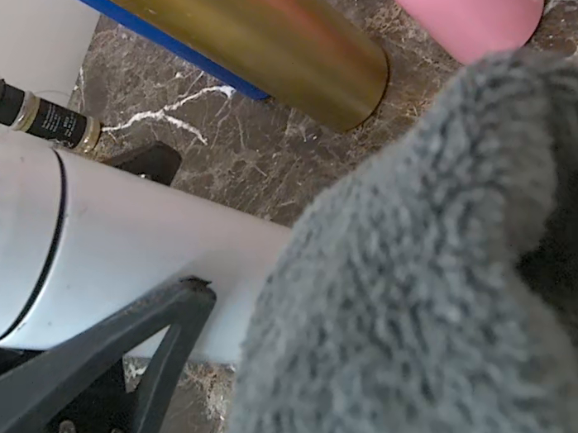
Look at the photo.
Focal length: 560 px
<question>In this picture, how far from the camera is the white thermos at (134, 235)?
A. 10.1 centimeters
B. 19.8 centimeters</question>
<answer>B.</answer>
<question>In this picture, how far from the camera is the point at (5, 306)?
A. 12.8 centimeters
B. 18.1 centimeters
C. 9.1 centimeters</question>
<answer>B.</answer>
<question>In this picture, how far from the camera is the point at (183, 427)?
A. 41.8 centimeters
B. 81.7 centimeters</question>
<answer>A.</answer>
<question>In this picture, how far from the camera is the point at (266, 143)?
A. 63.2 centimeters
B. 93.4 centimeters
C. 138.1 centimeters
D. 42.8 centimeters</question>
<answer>D.</answer>
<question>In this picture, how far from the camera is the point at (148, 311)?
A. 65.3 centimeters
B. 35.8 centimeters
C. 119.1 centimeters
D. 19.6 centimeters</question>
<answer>D.</answer>
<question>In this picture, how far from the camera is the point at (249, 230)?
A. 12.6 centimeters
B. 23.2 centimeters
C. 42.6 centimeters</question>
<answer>B.</answer>
